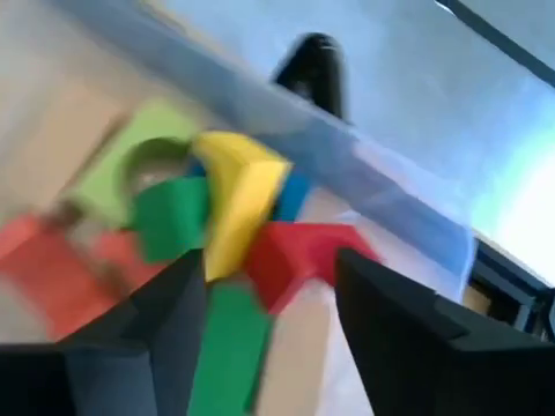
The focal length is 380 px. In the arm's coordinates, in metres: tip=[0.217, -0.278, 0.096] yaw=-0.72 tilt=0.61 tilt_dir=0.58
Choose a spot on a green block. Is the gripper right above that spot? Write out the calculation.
Green block: at (170, 206)
Going straight down, the gripper lands at: (228, 276)
Error right in the image ≈ -0.027 m
Error up in the image ≈ 0.027 m
Image right, in the arm's axes = (cos(yaw), sin(yaw)) = (cos(-0.72), sin(-0.72)) = (0.752, -0.659)
Image up, in the arm's axes = (-sin(yaw), cos(yaw)) = (0.659, 0.752)
Move = error right · image right + error up · image up = -0.027 · (0.752, -0.659) + 0.027 · (0.659, 0.752) = (-0.003, 0.038) m
New position = tip + move = (0.217, -0.278) + (-0.003, 0.038) = (0.214, -0.240) m
Length of the move = √((-0.003)² + 0.038²) = 0.038 m
Lined up (within 0.02 m)? 0.038 ≥ 0.02, so no
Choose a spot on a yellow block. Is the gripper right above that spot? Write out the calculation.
Yellow block: at (248, 169)
Going straight down, the gripper lands at: (228, 276)
Error right in the image ≈ 0.003 m
Error up in the image ≈ 0.042 m
Image right, in the arm's axes = (cos(yaw), sin(yaw)) = (cos(-0.72), sin(-0.72)) = (0.752, -0.659)
Image up, in the arm's axes = (-sin(yaw), cos(yaw)) = (0.659, 0.752)
Move = error right · image right + error up · image up = 0.003 · (0.752, -0.659) + 0.042 · (0.659, 0.752) = (0.030, 0.030) m
New position = tip + move = (0.217, -0.278) + (0.030, 0.030) = (0.247, -0.248) m
Length of the move = √(0.030² + 0.030²) = 0.042 m
Lined up (within 0.02 m)? 0.042 ≥ 0.02, so no
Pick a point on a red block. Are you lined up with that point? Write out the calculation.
Red block: at (291, 255)
Going straight down, the gripper lands at: (228, 276)
Error right in the image ≈ 0.025 m
Error up in the image ≈ 0.008 m
Image right, in the arm's axes = (cos(yaw), sin(yaw)) = (cos(-0.72), sin(-0.72)) = (0.752, -0.659)
Image up, in the arm's axes = (-sin(yaw), cos(yaw)) = (0.659, 0.752)
Move = error right · image right + error up · image up = 0.025 · (0.752, -0.659) + 0.008 · (0.659, 0.752) = (0.024, -0.010) m
New position = tip + move = (0.217, -0.278) + (0.024, -0.010) = (0.241, -0.288) m
Length of the move = √(0.024² + (-0.010)²) = 0.026 m
Lined up (within 0.02 m)? 0.026 ≥ 0.02, so no
